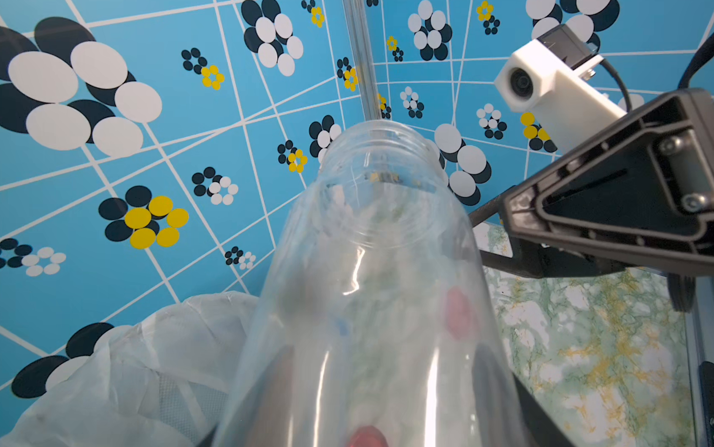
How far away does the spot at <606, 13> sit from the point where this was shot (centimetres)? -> Roughly 39.0 centimetres
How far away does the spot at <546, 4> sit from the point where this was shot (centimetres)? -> Roughly 42.8 centimetres
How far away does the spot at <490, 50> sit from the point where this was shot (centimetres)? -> Roughly 52.0 centimetres
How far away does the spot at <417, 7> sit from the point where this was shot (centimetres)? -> Roughly 55.8 centimetres
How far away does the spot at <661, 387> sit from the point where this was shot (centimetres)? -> Roughly 39.7 centimetres
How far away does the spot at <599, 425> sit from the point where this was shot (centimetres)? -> Roughly 38.8 centimetres
